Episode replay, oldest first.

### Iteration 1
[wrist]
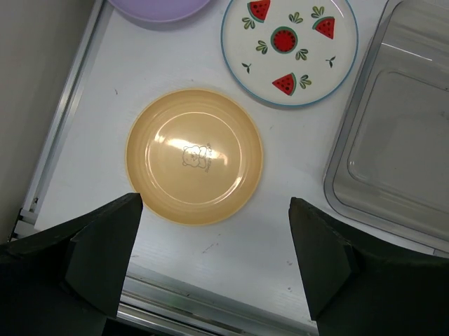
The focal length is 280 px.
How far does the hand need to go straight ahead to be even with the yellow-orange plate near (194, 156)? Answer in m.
0.198 metres


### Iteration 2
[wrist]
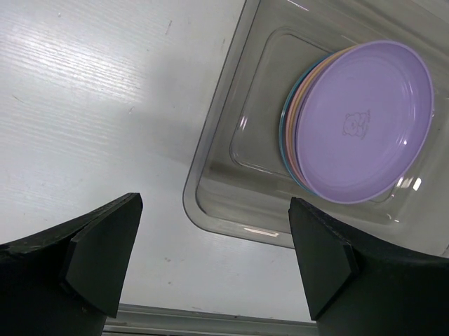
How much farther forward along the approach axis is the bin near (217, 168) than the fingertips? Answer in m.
0.155 metres

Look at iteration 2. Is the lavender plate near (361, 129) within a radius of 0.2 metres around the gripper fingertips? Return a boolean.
false

